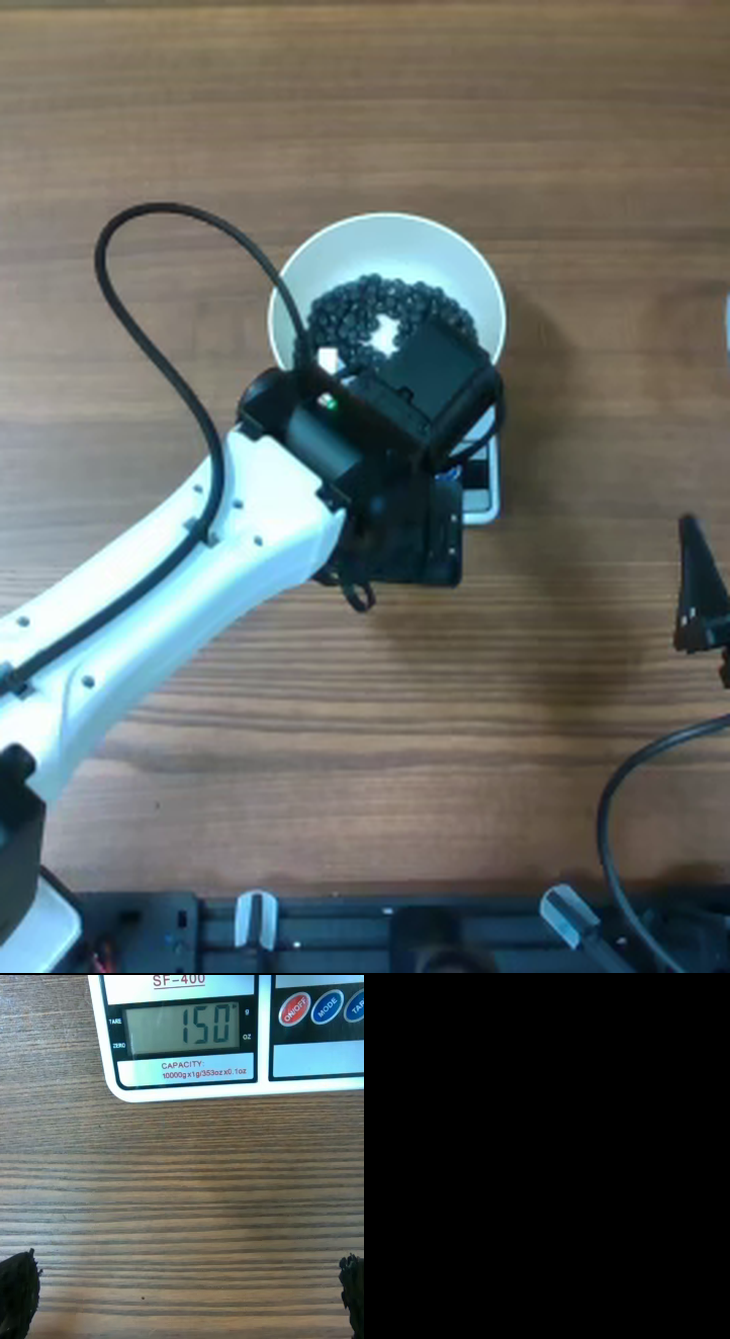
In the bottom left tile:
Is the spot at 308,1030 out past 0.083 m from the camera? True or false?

true

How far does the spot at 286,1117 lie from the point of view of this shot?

approx. 17.8 cm

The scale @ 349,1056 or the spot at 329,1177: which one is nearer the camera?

the scale @ 349,1056

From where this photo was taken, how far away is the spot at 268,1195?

approx. 19.2 cm

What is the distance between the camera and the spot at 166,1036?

approx. 15.1 cm

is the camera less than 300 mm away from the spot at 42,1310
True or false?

true

